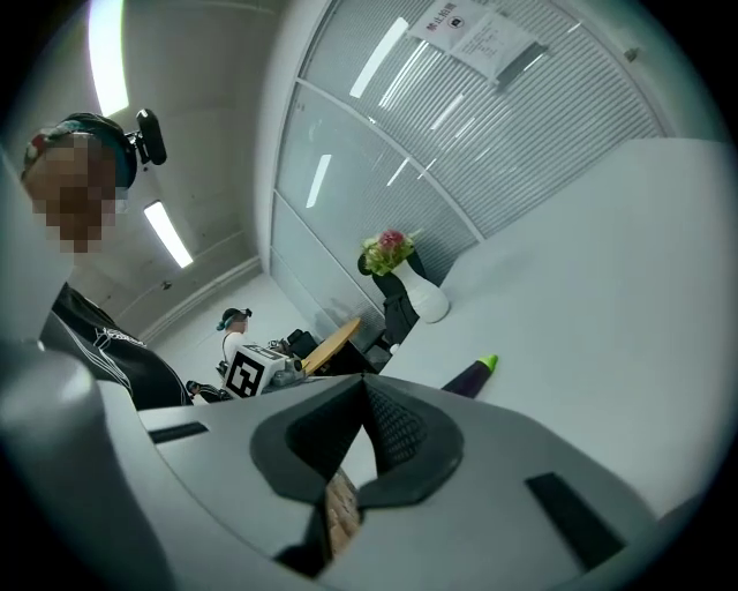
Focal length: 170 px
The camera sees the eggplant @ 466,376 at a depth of 0.223 m.
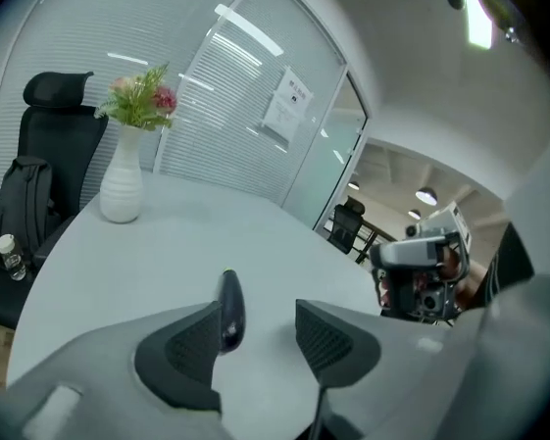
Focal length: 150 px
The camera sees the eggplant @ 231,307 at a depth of 0.162 m.
